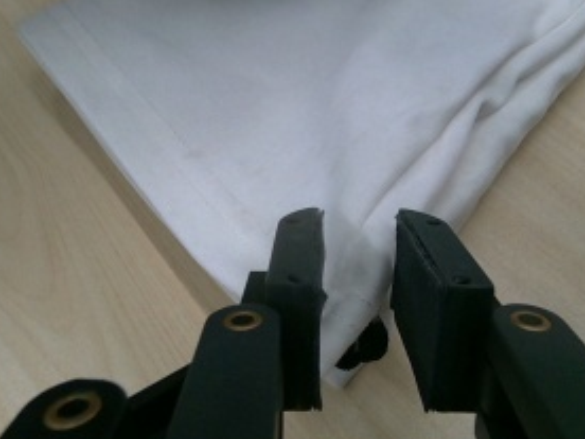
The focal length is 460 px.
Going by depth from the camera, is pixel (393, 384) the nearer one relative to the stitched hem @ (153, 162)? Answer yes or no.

Yes

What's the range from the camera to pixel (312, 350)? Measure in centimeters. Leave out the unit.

7.3

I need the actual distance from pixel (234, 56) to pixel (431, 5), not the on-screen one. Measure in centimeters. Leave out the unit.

7.8

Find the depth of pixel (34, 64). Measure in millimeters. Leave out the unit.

211

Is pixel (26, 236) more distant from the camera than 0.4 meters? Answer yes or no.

No

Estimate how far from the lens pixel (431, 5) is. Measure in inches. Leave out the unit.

6.7

